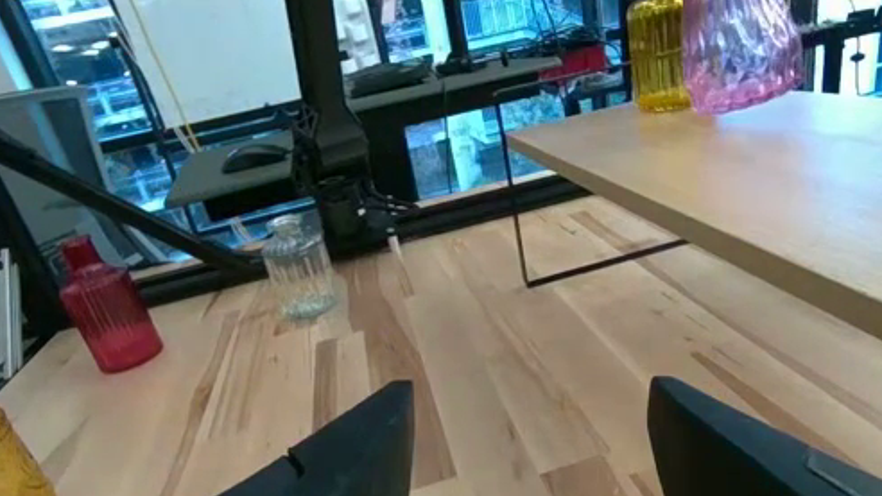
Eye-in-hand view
With the gripper as reference, the yellow vase @ (657, 9) sits to the right.
The axial distance from the jaws to the tall fluted pink vase @ (741, 33) is 11 inches.
Counting only the direction the gripper points, the yellow vase @ (657, 9) is ahead of the jaw tips by 14 inches.
